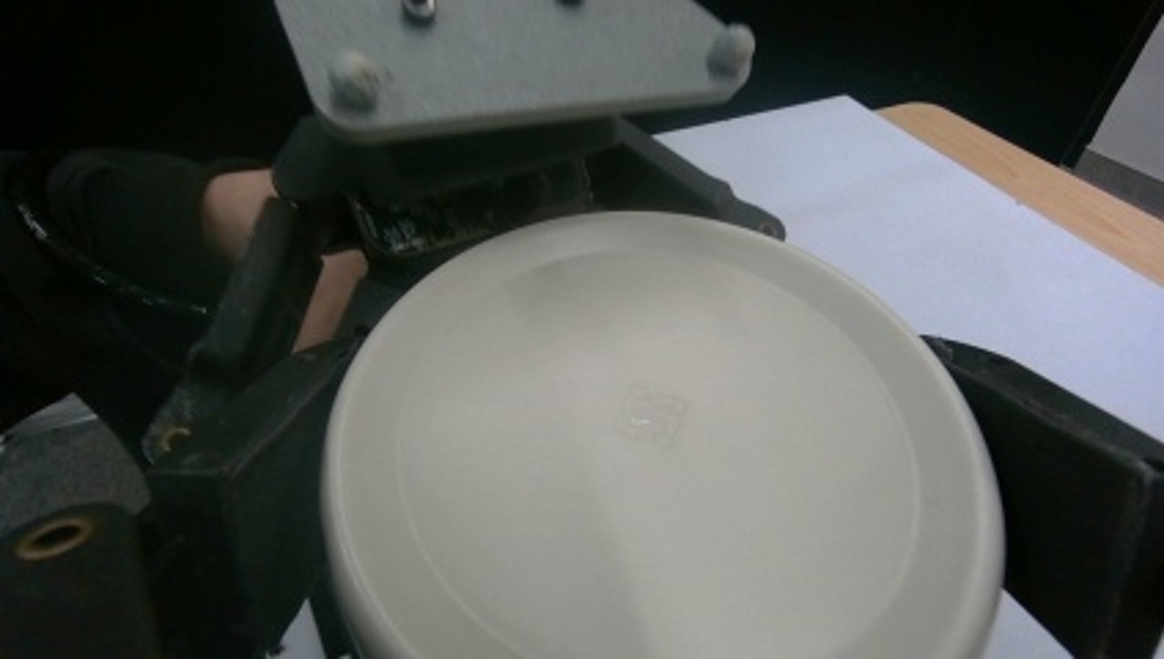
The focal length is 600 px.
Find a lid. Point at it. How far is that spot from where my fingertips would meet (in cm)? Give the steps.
Where the fingertips would meet: at (628, 363), depth ≈ 11.2 cm
Lid: at (657, 468), depth ≈ 6.7 cm
Ahead = object depth − fingertip depth = 6.7 − 11.2 = -4.5 cm
Right of the fingertips ≈ 0.0 cm
Down from the fingertips ≈ 0.9 cm
Distance = √(ahead² + right² + down²) = √((-4.5)² + 0.0² + 0.9²) = 4.6 cm
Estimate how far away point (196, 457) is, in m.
0.06
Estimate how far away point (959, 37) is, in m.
0.88
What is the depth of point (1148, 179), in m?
1.51
